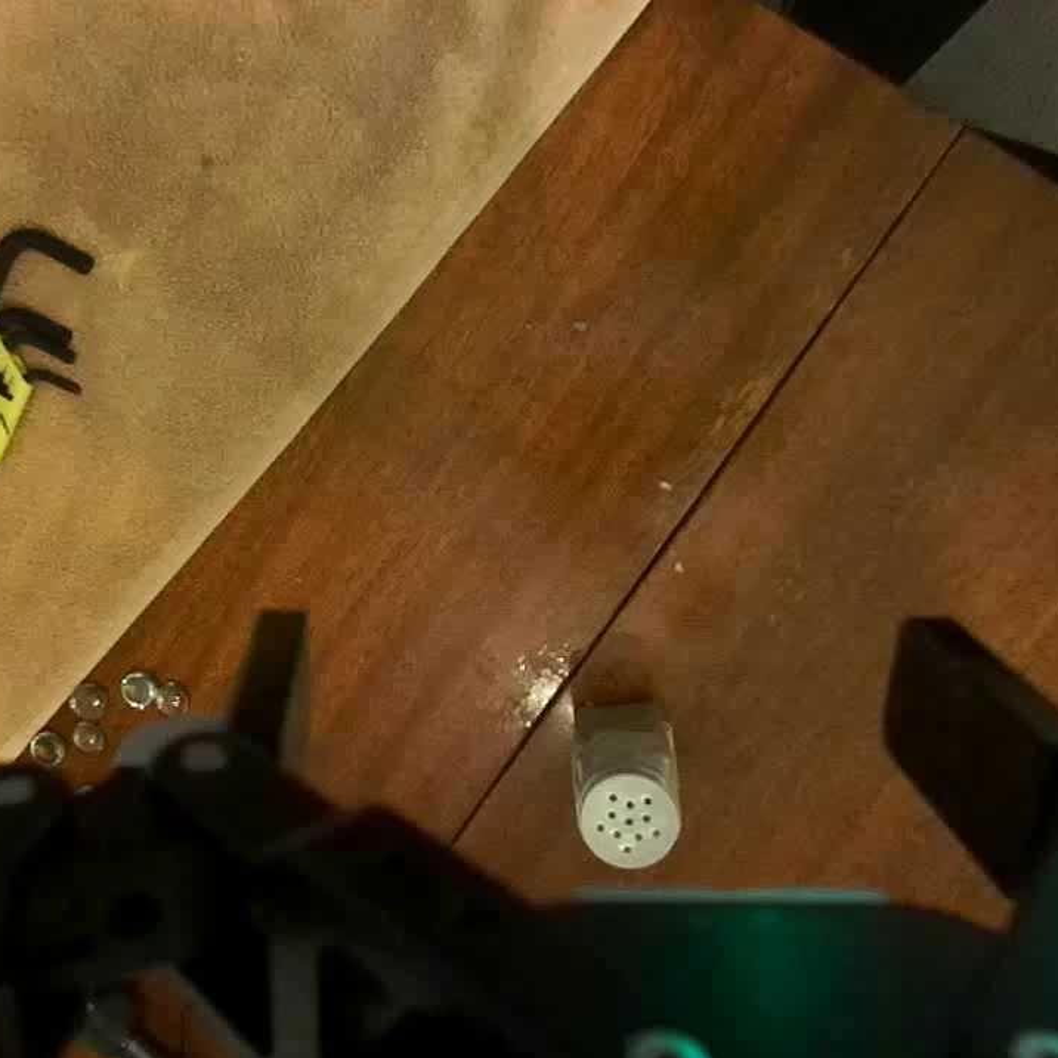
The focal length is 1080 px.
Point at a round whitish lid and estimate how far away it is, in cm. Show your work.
Position in the image: (627, 817)
Endpoints: (578, 820), (678, 820)
Apparent span = 678 - 578 = 100 px
Actual span: about 4.0 cm
Depth = focal length * actual span / apparent span = 1080 * 4.0 / 100 = 43.2 cm
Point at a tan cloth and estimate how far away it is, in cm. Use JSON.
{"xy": [266, 145], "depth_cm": 53.0}
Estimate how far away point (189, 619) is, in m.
0.57
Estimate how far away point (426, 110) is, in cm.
51.5
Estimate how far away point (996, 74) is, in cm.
110.4
